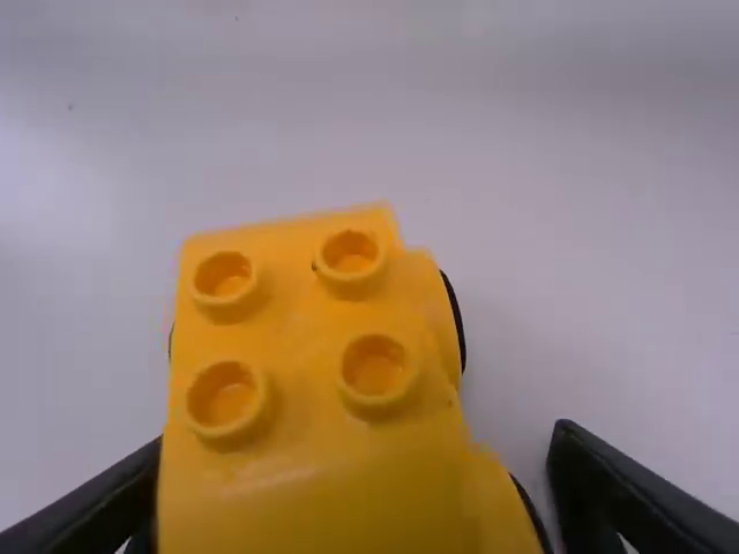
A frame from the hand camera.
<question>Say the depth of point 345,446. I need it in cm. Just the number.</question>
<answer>6.2</answer>
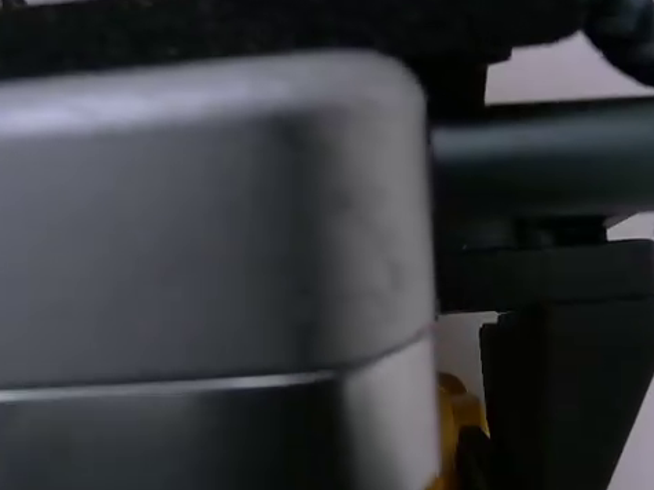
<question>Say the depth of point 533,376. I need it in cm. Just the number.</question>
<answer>8.5</answer>
